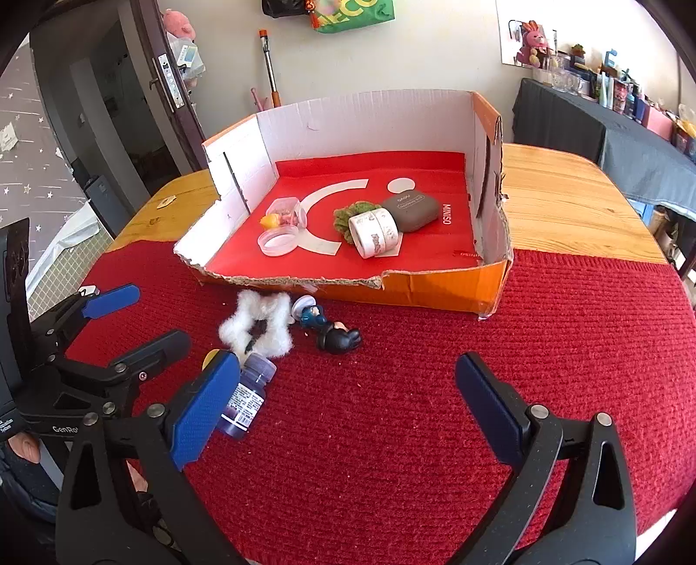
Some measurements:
Seen from the camera, which is farther off, the tape roll @ 374,233 or the dark figurine @ 331,330? Tell me briefly.
The farther one is the tape roll.
I want the one farther from the camera, the white fluffy star scrunchie @ 259,330 or the purple bottle @ 246,398. Tell me briefly.
My answer is the white fluffy star scrunchie.
Need to know how much deeper the grey case @ 411,209 is than the spot at pixel 273,423. (Unit: cm) A rough figure will do. Tell me briefly.
Roughly 8 cm.
